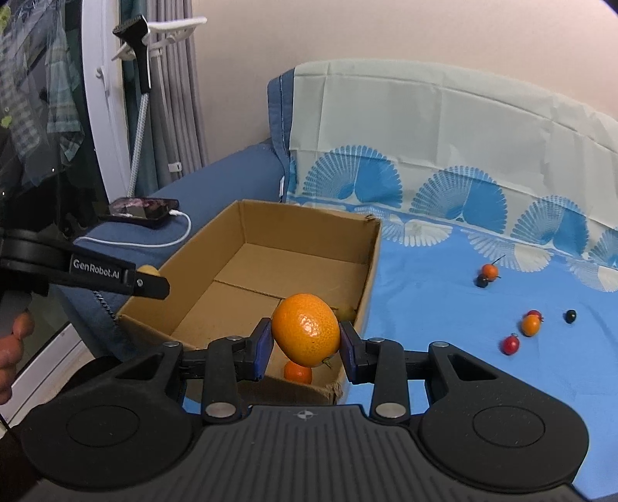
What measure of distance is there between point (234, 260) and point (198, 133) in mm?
776

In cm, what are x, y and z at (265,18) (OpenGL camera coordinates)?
(-14.0, 83.3, -73.6)

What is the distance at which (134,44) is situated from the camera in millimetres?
552

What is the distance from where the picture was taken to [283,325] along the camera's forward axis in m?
0.127

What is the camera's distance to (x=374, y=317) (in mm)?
477

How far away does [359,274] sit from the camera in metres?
0.525

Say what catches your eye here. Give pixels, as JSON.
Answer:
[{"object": "smaller orange fruit", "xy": [297, 372]}]

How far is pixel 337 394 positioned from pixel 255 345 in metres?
0.164

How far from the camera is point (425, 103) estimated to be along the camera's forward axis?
608 mm

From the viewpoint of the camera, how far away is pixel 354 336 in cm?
11.6

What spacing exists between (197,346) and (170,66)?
0.972m

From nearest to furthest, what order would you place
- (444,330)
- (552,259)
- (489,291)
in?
(444,330)
(489,291)
(552,259)

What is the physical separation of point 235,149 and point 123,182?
508 mm

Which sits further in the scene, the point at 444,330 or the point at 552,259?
the point at 552,259

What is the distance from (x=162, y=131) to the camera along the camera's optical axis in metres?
0.809

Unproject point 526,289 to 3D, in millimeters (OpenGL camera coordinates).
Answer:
(479, -67, -493)

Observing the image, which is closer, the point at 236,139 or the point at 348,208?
the point at 348,208

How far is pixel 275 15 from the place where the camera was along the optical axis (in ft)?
2.364
